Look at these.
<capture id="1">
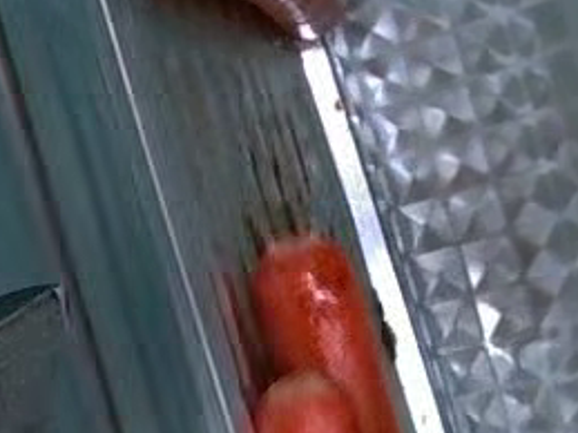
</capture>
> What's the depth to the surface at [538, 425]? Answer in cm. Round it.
33 cm
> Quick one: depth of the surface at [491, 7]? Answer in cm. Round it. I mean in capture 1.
33 cm
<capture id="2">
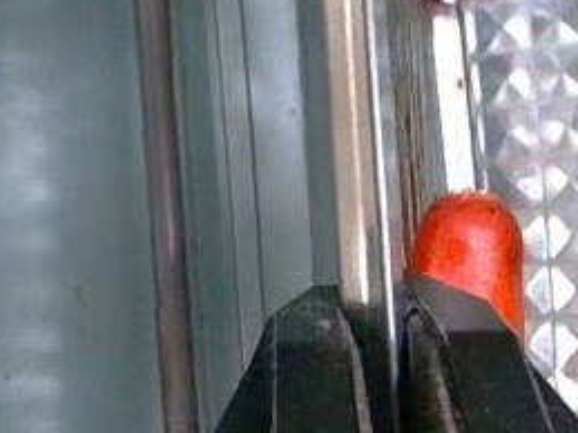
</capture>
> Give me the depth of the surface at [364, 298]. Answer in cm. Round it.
9 cm
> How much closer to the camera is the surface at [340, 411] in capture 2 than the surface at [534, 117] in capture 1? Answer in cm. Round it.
26 cm
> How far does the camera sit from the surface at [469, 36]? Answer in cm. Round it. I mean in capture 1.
33 cm
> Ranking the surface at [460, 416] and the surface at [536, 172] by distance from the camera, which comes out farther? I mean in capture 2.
the surface at [536, 172]
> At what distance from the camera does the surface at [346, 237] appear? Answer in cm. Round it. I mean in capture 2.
9 cm
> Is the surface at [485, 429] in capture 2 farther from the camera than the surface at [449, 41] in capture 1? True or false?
false
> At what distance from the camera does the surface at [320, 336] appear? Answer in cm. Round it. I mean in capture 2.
8 cm
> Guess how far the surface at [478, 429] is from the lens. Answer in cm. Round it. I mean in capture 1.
33 cm
